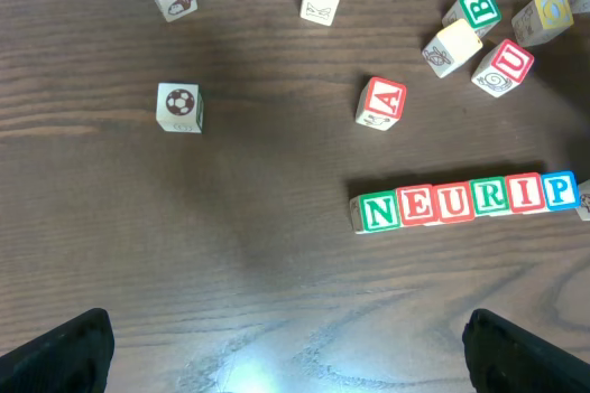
With respect to the fingers, the cube seen at (455, 44) is located on the right.
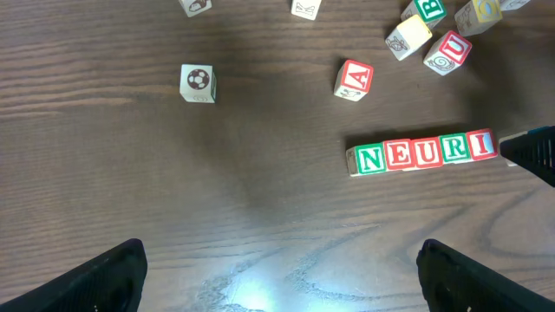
With respect to the fingers, the cube seen at (197, 87) is located on the left.
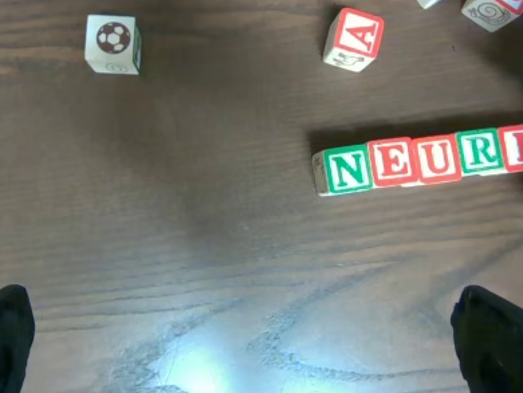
With respect to the fingers, the cube seen at (111, 48) is located on the left.
